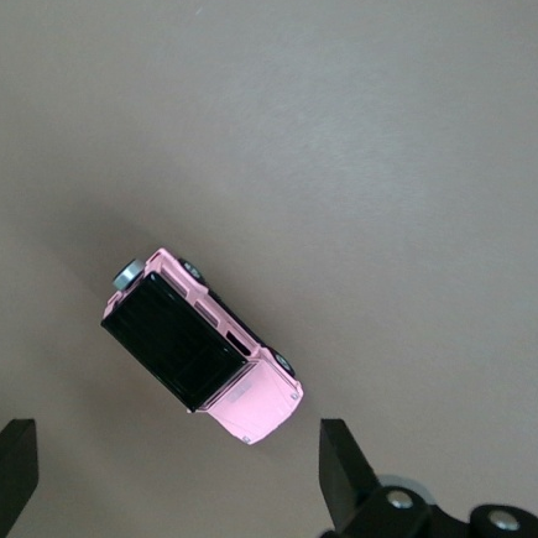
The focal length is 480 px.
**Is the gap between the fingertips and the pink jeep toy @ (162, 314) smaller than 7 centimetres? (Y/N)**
N

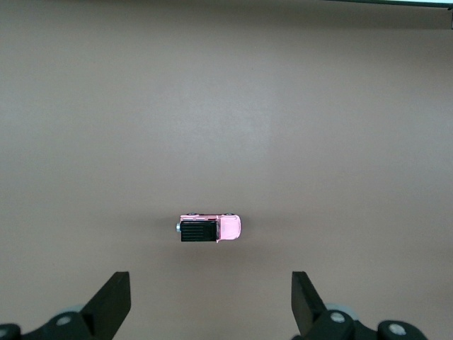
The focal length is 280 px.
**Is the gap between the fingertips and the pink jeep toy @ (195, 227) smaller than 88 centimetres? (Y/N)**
Y

